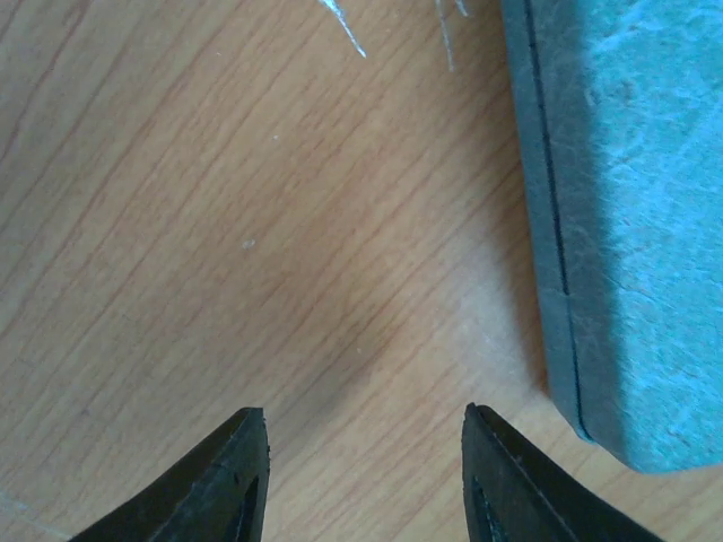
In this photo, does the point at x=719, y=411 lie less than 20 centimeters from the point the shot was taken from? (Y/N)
Y
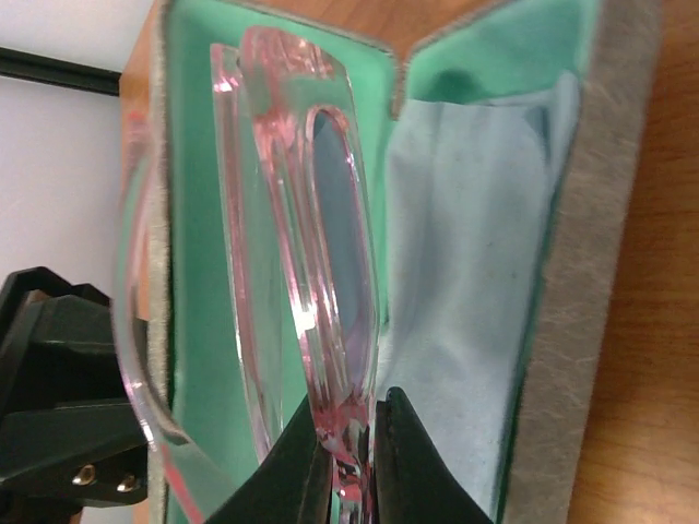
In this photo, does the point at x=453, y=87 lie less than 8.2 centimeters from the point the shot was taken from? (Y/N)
N
